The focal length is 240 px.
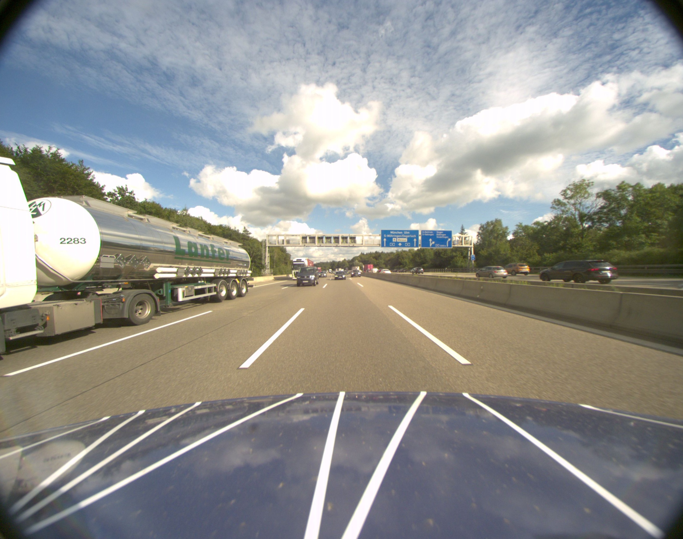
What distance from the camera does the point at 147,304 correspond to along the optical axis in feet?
25.2

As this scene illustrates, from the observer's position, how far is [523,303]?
8267 mm

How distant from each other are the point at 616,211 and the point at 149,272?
163 feet

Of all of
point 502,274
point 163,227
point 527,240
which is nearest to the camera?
point 163,227

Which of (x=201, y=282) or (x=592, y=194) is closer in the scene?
(x=201, y=282)

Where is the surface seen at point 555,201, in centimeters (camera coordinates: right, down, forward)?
(3619, -1191, 4074)

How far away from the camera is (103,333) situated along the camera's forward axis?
7143 mm

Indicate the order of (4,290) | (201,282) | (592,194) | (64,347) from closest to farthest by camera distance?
(4,290) < (64,347) < (201,282) < (592,194)

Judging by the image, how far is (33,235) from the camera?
16.2ft

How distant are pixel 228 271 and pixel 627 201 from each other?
1839 inches

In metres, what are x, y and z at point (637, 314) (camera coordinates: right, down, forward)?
(6.23, 0.90, 5.08)

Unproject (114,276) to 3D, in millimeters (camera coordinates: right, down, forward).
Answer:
(-6707, 124, 7037)

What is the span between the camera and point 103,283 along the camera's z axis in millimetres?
6938

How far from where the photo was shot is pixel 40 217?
16.5 feet

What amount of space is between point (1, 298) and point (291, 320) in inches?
235

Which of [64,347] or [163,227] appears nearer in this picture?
[64,347]

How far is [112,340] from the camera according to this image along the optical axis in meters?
6.33

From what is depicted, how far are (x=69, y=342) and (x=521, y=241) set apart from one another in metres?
65.8

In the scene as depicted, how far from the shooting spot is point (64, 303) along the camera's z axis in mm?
7267

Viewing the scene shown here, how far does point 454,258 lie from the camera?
7499cm

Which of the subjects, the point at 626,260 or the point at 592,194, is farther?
the point at 592,194

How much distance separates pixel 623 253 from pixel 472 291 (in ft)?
110

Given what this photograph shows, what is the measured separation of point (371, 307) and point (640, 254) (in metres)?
37.3
